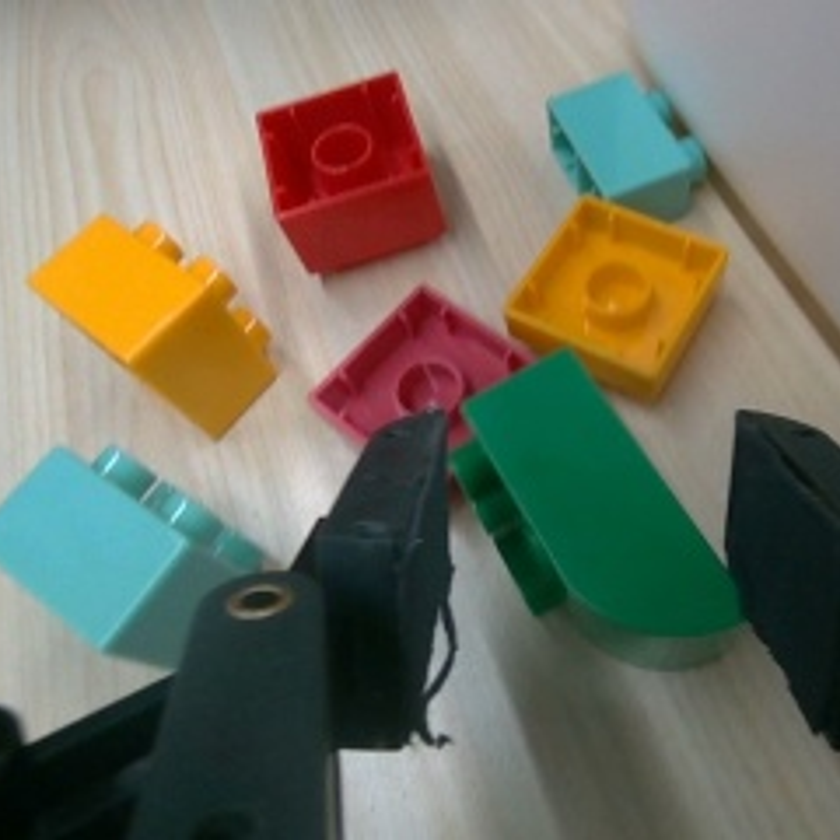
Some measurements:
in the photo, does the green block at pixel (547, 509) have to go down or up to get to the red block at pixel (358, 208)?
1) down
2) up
2
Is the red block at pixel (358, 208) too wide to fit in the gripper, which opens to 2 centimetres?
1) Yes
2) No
1
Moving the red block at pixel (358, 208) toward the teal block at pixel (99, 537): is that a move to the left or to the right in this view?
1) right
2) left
2
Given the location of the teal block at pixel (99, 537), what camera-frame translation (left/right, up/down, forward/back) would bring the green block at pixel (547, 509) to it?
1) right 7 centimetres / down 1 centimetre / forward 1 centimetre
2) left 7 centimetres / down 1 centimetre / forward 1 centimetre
2
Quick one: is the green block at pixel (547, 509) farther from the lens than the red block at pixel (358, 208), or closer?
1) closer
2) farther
1
